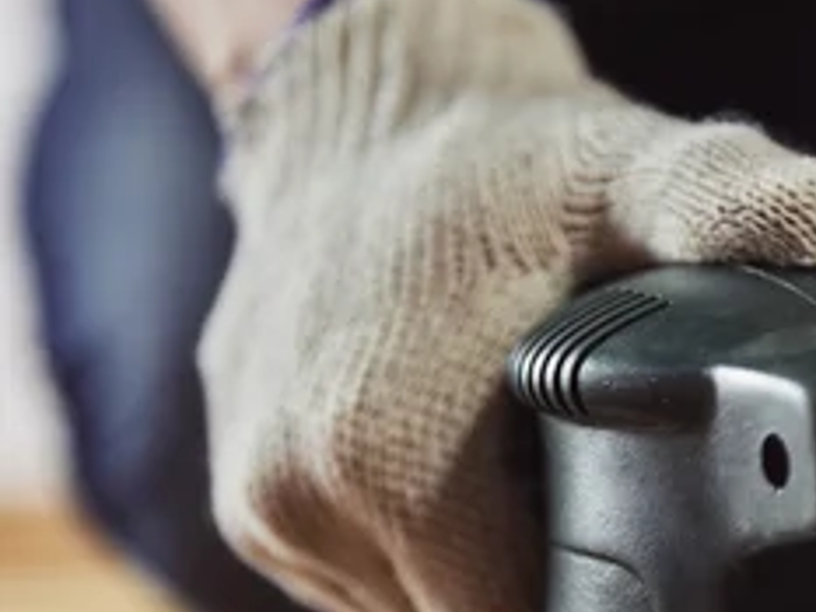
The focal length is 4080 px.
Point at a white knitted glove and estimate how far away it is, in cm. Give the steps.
Position in the image: (439, 288)
Endpoints: (306, 596), (558, 15)
Size in pixels = √((558 - 306)² + (596 - 15)²) = 633 px
Actual size ≈ 10.5 cm
Distance = focal length × actual size / size in pixels = 4080 × 10.5 / 633 = 67.7 cm
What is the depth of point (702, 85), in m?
1.248
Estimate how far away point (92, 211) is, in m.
1.233
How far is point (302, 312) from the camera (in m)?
0.685
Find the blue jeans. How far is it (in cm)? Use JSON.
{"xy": [173, 260], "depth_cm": 118.2}
